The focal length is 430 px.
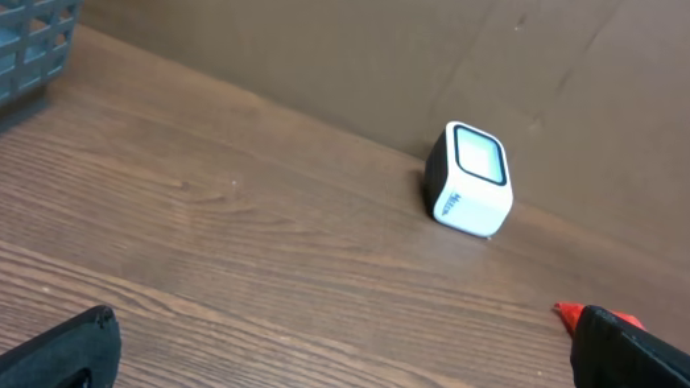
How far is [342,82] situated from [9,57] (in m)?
0.39

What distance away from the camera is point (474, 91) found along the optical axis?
596mm

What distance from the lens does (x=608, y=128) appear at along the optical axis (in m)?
0.62

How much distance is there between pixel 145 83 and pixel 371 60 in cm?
28.8

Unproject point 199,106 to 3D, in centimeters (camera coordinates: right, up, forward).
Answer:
(-17.2, 10.4, 50.2)

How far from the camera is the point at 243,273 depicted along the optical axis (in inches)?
12.71

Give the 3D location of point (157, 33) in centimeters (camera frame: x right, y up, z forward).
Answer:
(-25.6, 21.9, 57.1)

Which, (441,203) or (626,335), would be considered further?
(441,203)

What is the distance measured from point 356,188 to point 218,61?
0.904 ft

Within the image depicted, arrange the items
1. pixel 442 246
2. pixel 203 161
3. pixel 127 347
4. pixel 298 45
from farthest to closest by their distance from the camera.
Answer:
1. pixel 298 45
2. pixel 442 246
3. pixel 203 161
4. pixel 127 347

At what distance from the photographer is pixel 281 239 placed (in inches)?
14.68

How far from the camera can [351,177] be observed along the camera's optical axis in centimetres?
51.3

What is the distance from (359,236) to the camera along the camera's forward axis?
0.42 m

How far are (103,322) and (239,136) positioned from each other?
409 millimetres

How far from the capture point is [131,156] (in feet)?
1.24

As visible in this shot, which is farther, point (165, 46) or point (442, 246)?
point (165, 46)

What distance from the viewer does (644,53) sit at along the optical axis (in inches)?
22.08

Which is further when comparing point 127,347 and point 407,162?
point 407,162

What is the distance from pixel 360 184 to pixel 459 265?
0.14 metres

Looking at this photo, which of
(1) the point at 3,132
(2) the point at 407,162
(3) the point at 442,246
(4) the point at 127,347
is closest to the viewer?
(4) the point at 127,347

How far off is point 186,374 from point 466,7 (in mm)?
513

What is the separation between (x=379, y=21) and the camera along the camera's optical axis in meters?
0.55

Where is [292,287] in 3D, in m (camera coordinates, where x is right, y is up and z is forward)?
(-0.041, -0.072, 0.334)
